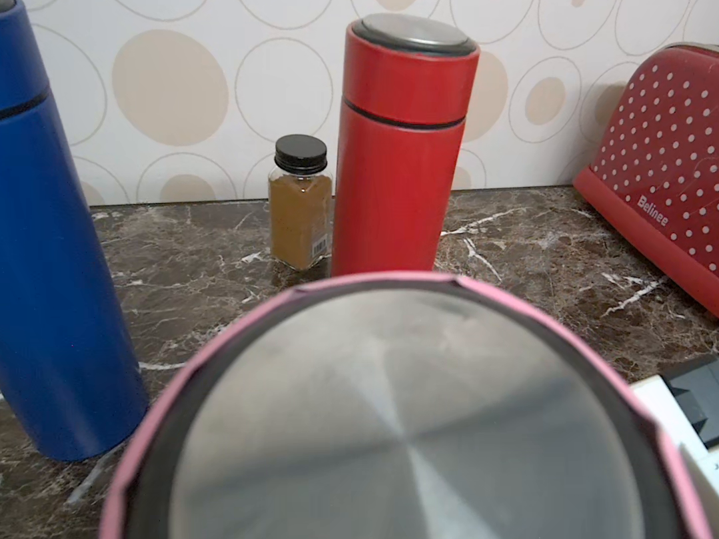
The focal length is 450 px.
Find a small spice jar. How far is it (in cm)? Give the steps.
Position in the image: (298, 182)
Edges: (300, 134), (300, 269)
Size in pixels = 269 − 134 = 135 px
Physical size ≈ 11.2 cm
Distance = focal length × physical size ÷ size in pixels = 450 × 11.2 ÷ 135 = 37.3 cm
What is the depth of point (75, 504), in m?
0.247
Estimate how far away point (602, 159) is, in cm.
55.3
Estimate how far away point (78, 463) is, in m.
0.264
